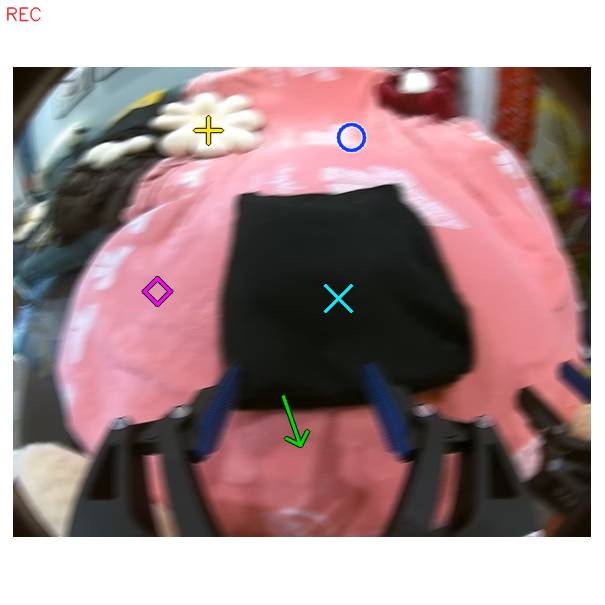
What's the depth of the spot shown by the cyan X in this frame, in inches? 6.4 inches
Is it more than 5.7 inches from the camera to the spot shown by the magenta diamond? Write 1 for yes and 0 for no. 1
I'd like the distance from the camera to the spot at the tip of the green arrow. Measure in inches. 5.5 inches
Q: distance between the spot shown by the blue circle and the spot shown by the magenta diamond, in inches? 36.4 inches
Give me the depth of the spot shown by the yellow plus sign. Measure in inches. 25.3 inches
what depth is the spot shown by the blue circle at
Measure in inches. 28.4 inches
